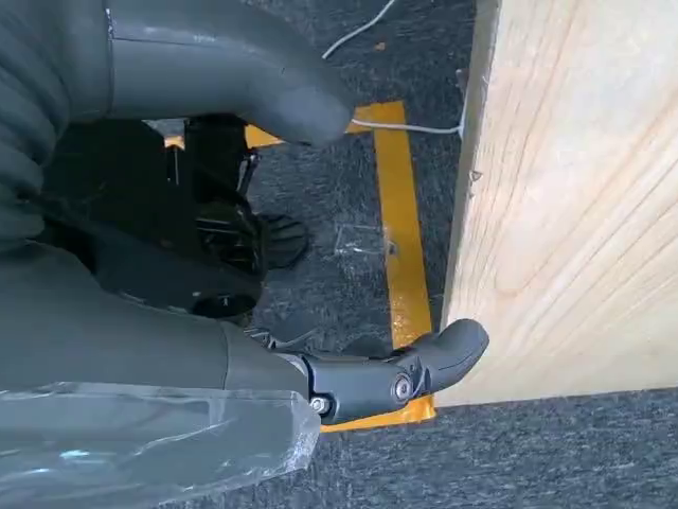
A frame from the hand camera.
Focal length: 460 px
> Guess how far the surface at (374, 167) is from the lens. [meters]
approx. 0.854 m
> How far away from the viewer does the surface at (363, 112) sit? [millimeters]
approx. 912 mm
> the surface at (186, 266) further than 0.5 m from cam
no
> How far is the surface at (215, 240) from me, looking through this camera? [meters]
approx. 0.324 m
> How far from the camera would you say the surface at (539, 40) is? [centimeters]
approx. 8.7 cm
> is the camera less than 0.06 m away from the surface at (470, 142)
no
